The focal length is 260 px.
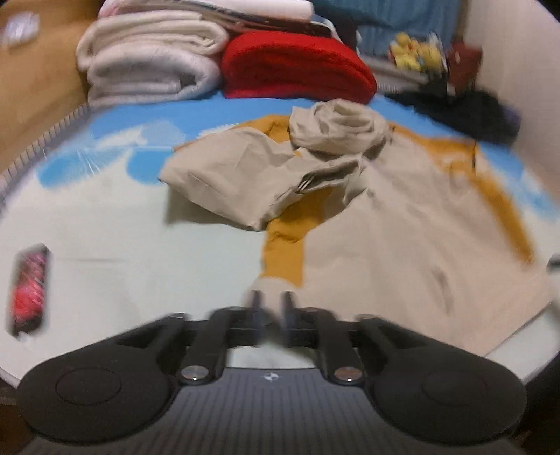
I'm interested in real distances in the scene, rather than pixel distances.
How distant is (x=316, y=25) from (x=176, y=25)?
51.7 cm

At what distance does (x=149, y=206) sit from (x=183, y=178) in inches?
3.84

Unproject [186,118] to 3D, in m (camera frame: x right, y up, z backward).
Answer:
(-0.259, 0.339, -0.669)

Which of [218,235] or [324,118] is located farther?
[324,118]

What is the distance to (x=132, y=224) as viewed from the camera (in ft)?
1.13

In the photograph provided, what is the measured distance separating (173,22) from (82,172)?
65.2 cm

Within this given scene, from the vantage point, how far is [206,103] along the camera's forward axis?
0.77 m

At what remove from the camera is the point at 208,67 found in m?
0.74

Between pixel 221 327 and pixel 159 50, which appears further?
pixel 159 50

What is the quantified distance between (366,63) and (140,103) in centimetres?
114.3

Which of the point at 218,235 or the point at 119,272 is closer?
the point at 119,272

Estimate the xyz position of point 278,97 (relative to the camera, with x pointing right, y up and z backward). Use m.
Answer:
(0.011, 0.492, -0.837)

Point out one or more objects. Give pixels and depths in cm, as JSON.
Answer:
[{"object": "folded red blanket", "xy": [293, 66], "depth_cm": 74.5}]

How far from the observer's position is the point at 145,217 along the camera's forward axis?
0.36 metres

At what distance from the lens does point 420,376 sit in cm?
5.2

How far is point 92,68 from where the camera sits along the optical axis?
26.07 inches

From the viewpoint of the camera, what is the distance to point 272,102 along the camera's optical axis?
2.646 ft

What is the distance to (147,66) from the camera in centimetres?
69.7
